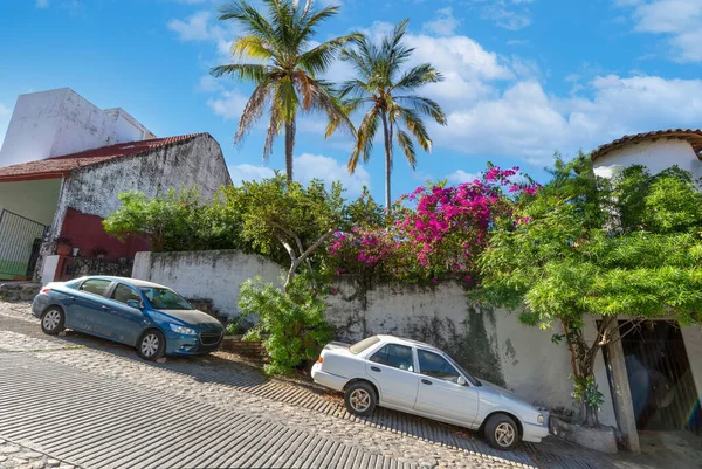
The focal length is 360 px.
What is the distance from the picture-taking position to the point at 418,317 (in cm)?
877

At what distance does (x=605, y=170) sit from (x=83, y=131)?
22281 millimetres

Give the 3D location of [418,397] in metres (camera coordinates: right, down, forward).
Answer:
(1.14, 2.76, 6.06)

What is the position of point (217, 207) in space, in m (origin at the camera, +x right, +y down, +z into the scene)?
(-4.68, -0.94, 12.47)

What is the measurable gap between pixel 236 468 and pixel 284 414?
1956 millimetres

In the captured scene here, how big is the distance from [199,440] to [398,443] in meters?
2.77

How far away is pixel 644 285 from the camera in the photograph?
5055mm

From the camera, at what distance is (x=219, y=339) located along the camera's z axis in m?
8.15

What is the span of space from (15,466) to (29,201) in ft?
56.1

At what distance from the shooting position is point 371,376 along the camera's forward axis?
20.4ft

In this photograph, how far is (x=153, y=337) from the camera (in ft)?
23.9

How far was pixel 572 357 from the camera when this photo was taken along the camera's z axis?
7105 mm

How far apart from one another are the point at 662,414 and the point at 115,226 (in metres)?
16.0

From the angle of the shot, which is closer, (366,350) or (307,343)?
(366,350)

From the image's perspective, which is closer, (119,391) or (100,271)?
(119,391)

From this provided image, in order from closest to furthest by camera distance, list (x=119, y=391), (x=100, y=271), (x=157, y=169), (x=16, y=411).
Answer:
1. (x=16, y=411)
2. (x=119, y=391)
3. (x=100, y=271)
4. (x=157, y=169)

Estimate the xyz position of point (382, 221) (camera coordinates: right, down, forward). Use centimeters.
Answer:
(78, -32, 895)

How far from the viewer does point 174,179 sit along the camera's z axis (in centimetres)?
1761

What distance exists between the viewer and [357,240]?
9367 millimetres

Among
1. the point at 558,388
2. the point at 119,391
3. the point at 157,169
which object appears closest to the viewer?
the point at 119,391

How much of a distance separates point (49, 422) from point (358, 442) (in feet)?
12.0

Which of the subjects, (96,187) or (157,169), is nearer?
(96,187)

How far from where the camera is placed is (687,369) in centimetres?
809
